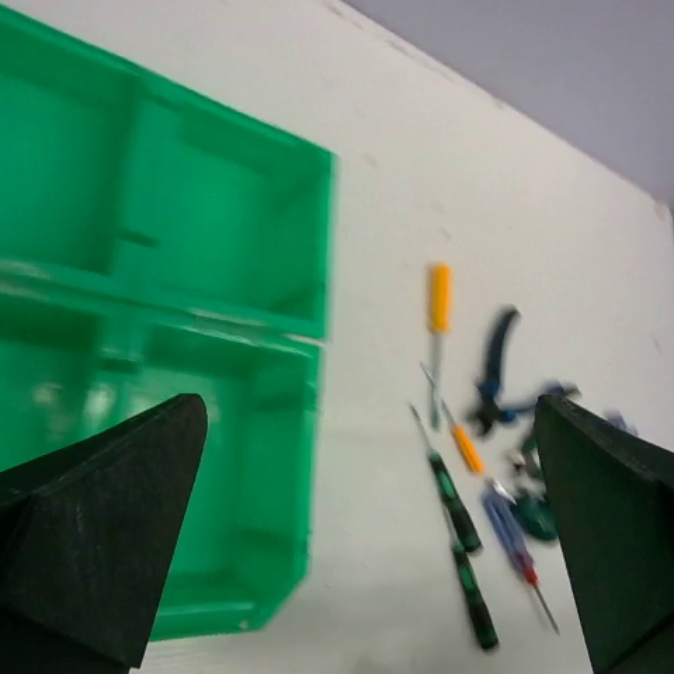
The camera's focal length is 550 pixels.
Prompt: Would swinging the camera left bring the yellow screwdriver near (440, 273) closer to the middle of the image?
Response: No.

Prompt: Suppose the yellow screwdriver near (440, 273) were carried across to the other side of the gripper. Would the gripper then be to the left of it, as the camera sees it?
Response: No.

